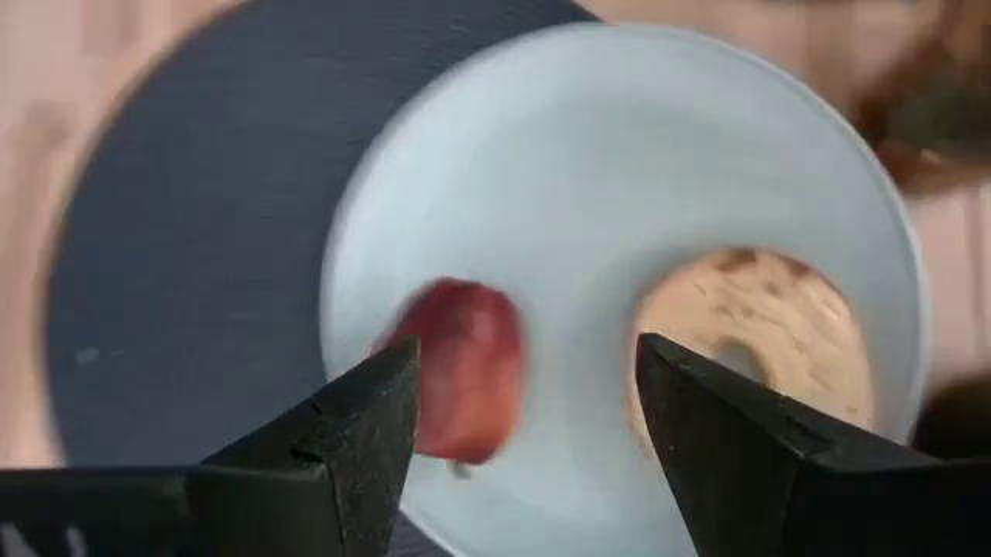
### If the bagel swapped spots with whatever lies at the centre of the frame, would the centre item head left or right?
right

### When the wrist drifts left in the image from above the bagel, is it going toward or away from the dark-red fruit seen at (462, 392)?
toward

